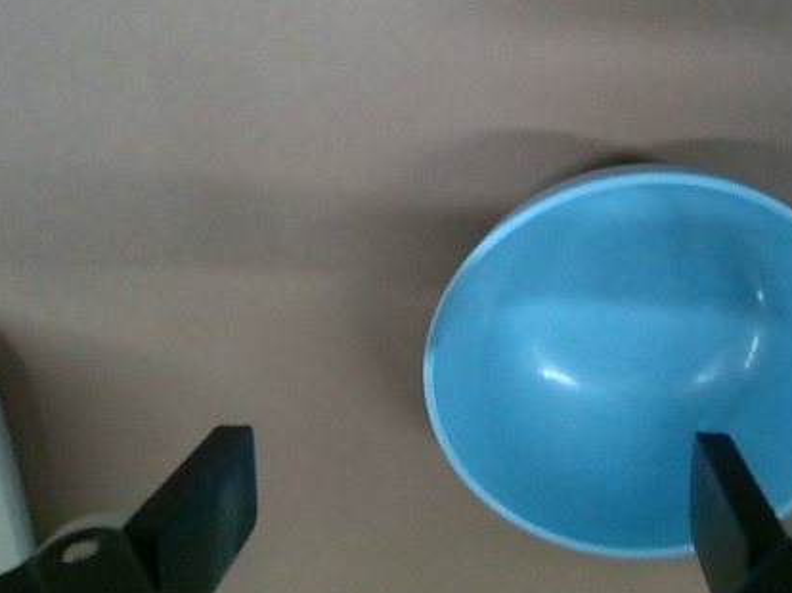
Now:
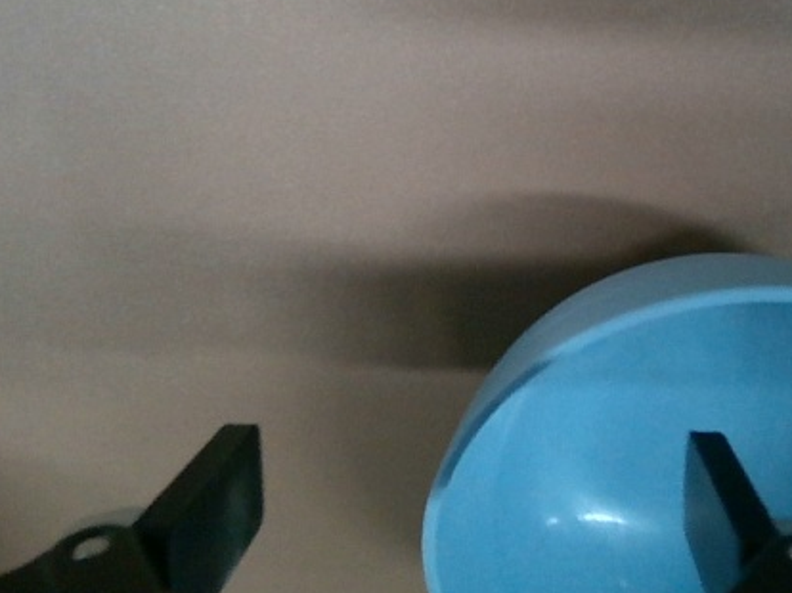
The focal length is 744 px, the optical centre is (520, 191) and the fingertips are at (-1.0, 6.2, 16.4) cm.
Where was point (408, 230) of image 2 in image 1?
[416, 161]
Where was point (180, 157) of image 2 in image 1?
[246, 103]
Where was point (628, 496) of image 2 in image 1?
[577, 365]
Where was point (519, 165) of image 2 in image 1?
[499, 106]
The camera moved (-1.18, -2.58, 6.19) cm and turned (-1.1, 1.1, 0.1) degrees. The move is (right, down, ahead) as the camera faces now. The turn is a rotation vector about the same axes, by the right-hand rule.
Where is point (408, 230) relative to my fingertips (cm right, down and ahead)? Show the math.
Match in image 1: (416, 161)
Lens distortion: small
Corrected for the turn = (416, 161) rotated by (1.1, -1.1, -0.1) degrees = (401, 147)
Disparity in y = 147 − 230 = -83 px
Pixels from centre = 147 − 191 = -44 px
Depth = (focal length × move down − pixels from centre × move ahead) / disparity = (744 × (-2.58) − (-44) × 6.19) / (-83) = (-1919.52 − (-272.36)) / (-83) = -1647.16 / (-83) = 19.8 cm
Right of the camera = (x − centre x) × depth / focal length = (408 − 520) × 19.8 / 744 = -3.0 cm
Down from the camera = (y − centre y) × depth / focal length = (230 − 191) × 19.8 / 744 = 1.0 cm
Offset = (right, down, depth) − fingertips = (-3.0, 1.0, 19.8) − (-1.0, 6.2, 16.4) = (-2.0, -5.2, 3.4) cm
Is that point where the fingertips would close? no
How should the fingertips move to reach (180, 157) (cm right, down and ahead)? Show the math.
Match in image 1: (246, 103)
Lens distortion: small
Corrected for the turn = (246, 103) rotated by (1.1, -1.1, -0.1) degrees = (229, 88)
Disparity in y = 88 − 157 = -69 px
Pixels from centre = 88 − 191 = -103 px
Depth = (focal length × move down − pixels from centre × move ahead) / disparity = (744 × (-2.58) − (-103) × 6.19) / (-69) = (-1919.52 − (-637.57)) / (-69) = -1281.95 / (-69) = 18.6 cm
Right of the camera = (x − centre x) × depth / focal length = (180 − 520) × 18.6 / 744 = -8.5 cm
Down from the camera = (y − centre y) × depth / focal length = (157 − 191) × 18.6 / 744 = -0.9 cm
Offset = (right, down, depth) − fingertips = (-8.5, -0.9, 18.6) − (-1.0, 6.2, 16.4) = (-7.5, -7.1, 2.2) cm
Is that point where the fingertips would close? no
